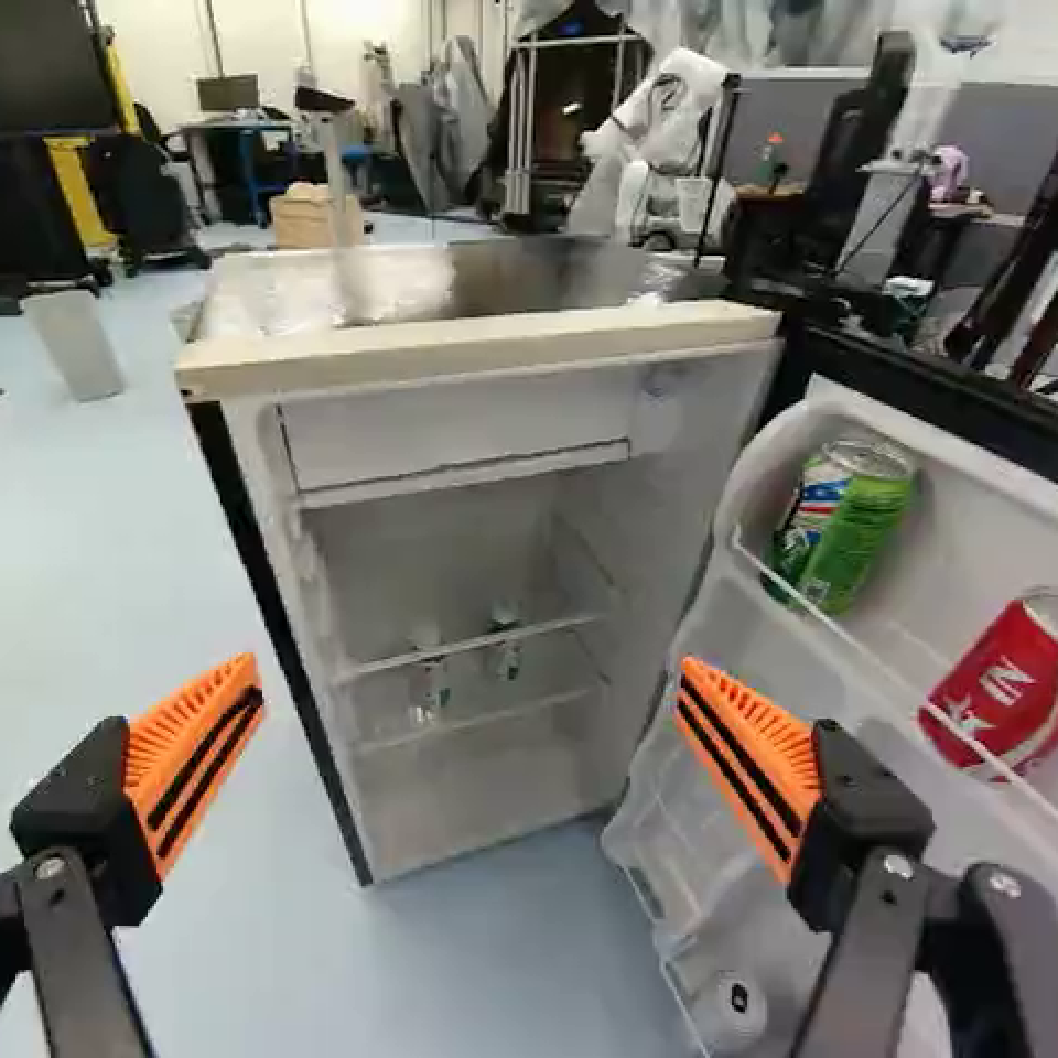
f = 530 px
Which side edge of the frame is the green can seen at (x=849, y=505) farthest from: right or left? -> left
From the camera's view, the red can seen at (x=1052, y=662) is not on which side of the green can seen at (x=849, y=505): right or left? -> left
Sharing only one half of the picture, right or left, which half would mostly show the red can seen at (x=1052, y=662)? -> right
